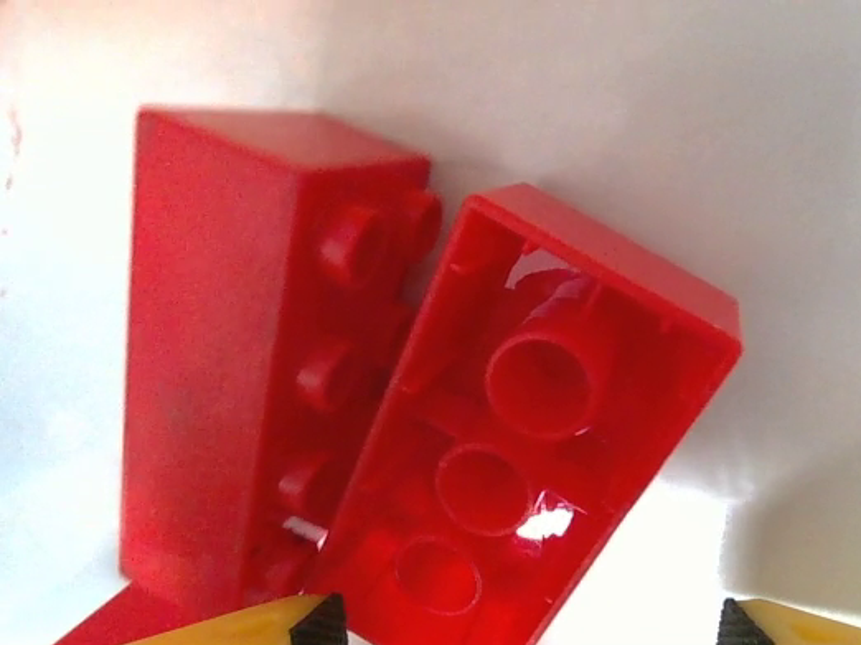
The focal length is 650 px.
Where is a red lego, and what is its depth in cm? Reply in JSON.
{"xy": [566, 355], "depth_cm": 7.4}
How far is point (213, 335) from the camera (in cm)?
7.2
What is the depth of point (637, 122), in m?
0.08
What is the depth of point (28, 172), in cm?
10.8
